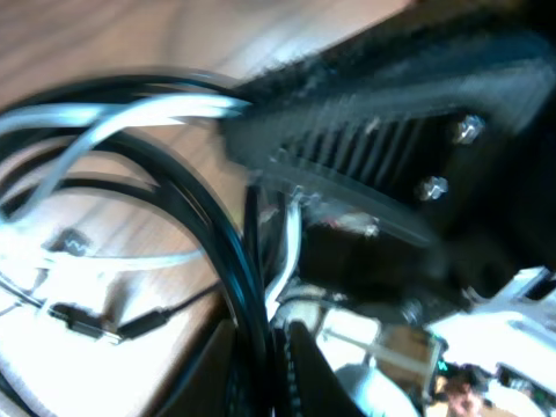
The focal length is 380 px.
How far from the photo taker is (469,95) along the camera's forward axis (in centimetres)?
8.6

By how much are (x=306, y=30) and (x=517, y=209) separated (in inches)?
13.07

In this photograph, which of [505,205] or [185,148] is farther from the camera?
[185,148]

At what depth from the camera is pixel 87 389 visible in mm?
230

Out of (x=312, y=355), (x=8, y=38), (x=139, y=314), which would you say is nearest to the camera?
(x=312, y=355)

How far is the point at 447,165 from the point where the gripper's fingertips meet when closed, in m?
0.067

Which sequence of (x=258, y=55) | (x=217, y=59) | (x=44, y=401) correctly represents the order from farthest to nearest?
(x=258, y=55) > (x=217, y=59) > (x=44, y=401)

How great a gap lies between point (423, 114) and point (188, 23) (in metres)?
0.215

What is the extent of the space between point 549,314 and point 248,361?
285 mm

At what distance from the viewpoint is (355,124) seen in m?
0.093

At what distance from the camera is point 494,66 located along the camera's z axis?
0.082 metres

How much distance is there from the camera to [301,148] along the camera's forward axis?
3.85 inches

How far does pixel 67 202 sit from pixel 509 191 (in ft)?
0.668

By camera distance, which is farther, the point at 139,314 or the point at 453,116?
the point at 139,314

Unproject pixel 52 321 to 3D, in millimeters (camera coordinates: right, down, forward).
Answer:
(-126, 63, 205)

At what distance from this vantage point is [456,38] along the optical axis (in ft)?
0.294

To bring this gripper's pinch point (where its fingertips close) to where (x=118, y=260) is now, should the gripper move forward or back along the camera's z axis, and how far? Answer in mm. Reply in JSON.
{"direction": "forward", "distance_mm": 141}

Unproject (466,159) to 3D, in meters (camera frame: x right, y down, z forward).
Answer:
(0.049, -0.013, 0.099)

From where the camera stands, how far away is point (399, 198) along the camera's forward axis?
0.111 m

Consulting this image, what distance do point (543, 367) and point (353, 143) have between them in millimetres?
286

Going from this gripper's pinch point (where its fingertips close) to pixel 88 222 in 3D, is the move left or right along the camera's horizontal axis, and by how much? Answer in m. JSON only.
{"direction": "left", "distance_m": 0.106}

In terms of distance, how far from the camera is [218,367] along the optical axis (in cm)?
6.9

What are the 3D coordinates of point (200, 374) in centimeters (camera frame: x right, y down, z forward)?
(-1.4, 3.0, 6.7)

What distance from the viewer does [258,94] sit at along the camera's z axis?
9.5 centimetres

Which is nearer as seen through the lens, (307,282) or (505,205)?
(505,205)

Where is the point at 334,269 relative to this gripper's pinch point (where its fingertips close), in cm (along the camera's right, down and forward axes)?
(5.3, 2.0, 23.9)
